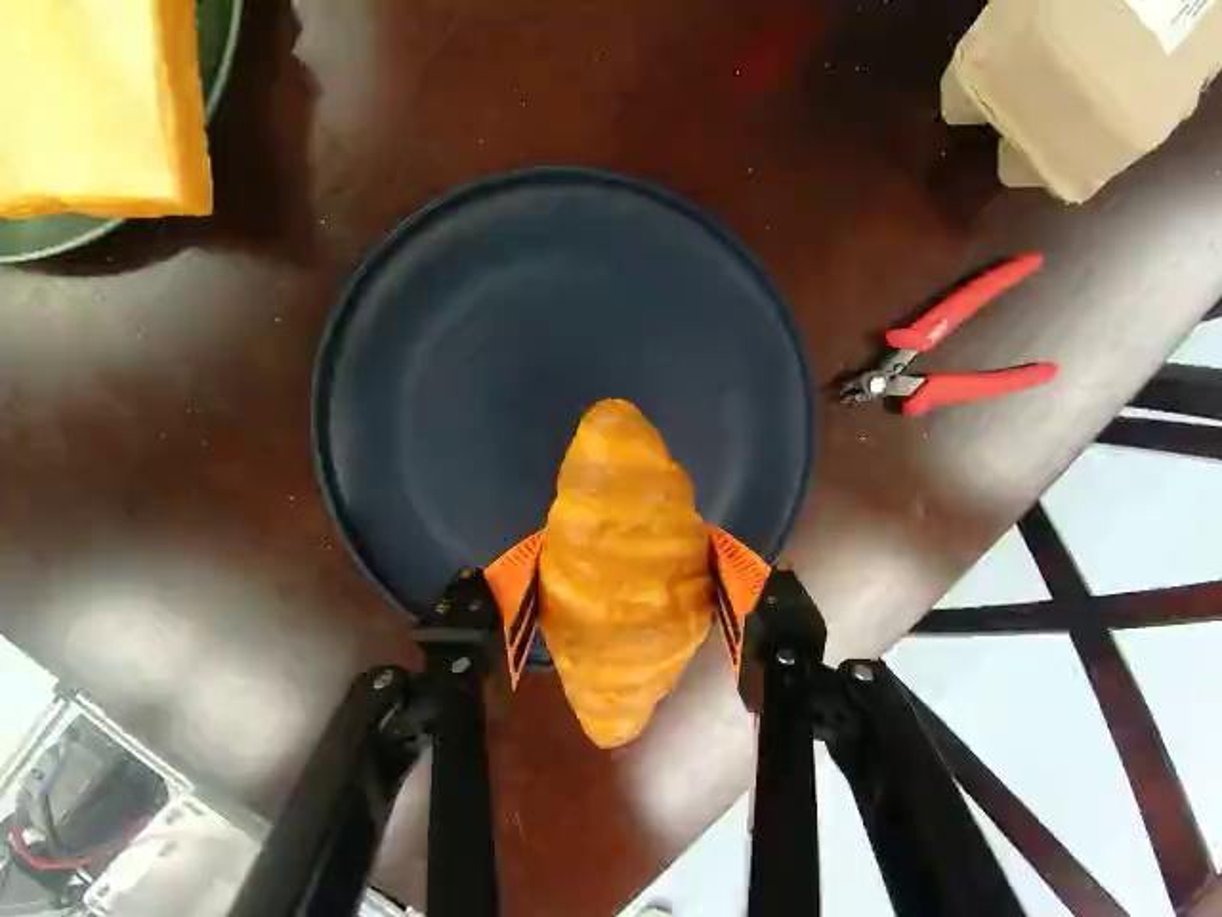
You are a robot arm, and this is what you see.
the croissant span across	5.9 cm
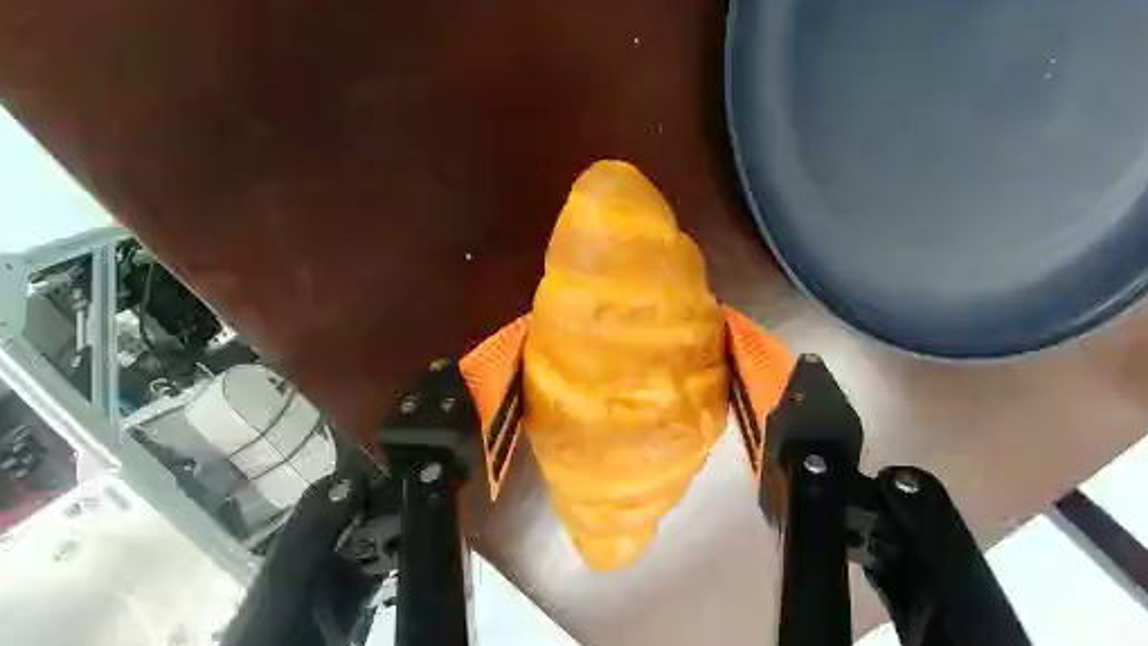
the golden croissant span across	6.2 cm
